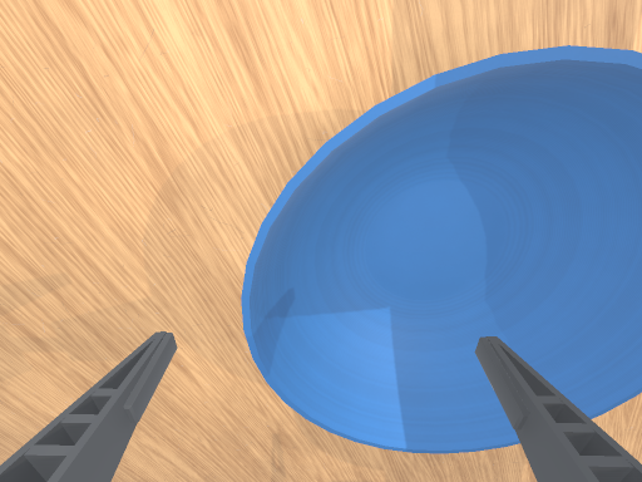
Question: How should I move — left/right, up/down — so the gripper aims at the spot at (188, 348)?
1: right: 9.5 cm / down: 10.2 cm
2: left: 9.5 cm / up: 10.2 cm
3: left: 9.5 cm / down: 10.2 cm
4: right: 9.5 cm / up: 10.2 cm
Answer: 3

Question: How should I move — left/right, up/down — so the gripper aims at the spot at (336, 34)?
1: right: 0.4 cm / up: 8.1 cm
2: right: 0.4 cm / down: 8.1 cm
Answer: 1

Question: Right or left: which way to slide the gripper toward the bowl at pixel (459, 252)?
1: left
2: right
Answer: 2

Question: Would a move to the left bring the gripper in line with the spot at (483, 329)?
1: Yes
2: No
Answer: 2

Question: How deep is the bowl at pixel (459, 252) relative to the fingertips, in the gripper's pointing direction?
1: 4.5 cm
2: 16.5 cm
3: 8.6 cm
4: 31.3 cm
Answer: 3

Question: Estimate the distance between the camera and the spot at (336, 34).
1: 13.1 cm
2: 8.9 cm
Answer: 1

